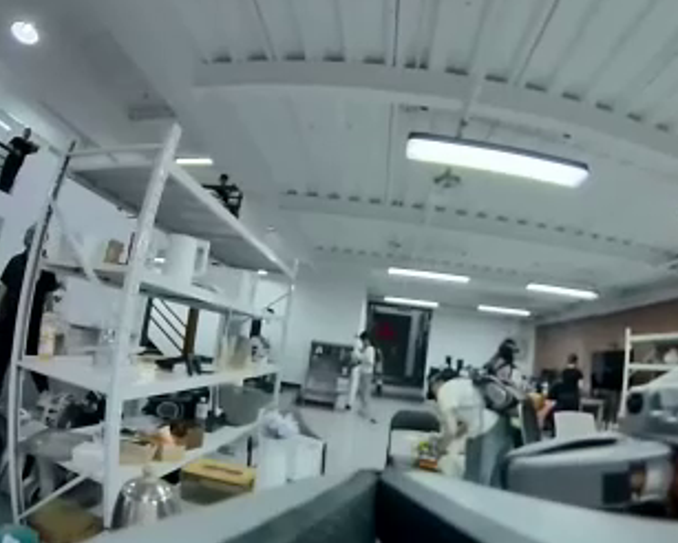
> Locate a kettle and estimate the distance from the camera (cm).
146,499, 50 cm
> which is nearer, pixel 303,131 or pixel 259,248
pixel 259,248
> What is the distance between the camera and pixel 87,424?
172 cm
